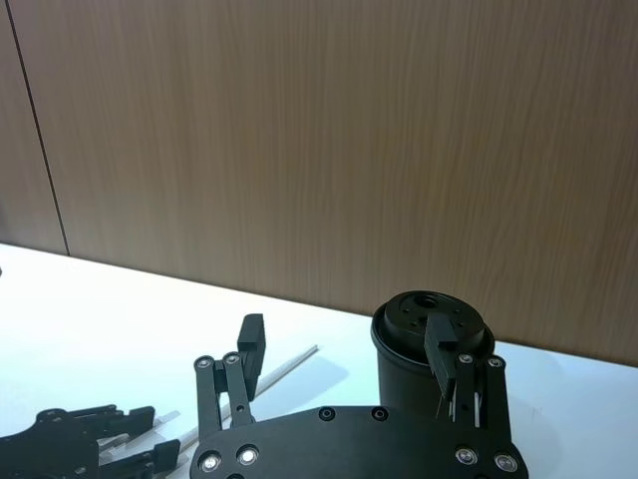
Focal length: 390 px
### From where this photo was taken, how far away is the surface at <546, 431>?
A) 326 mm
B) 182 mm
A

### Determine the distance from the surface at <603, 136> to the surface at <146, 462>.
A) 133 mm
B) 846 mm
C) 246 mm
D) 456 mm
D

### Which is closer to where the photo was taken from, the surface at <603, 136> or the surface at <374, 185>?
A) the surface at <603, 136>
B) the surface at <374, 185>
A

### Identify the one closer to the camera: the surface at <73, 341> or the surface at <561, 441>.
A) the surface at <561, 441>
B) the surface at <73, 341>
A

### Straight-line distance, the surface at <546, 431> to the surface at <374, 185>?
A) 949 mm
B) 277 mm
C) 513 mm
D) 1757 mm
B

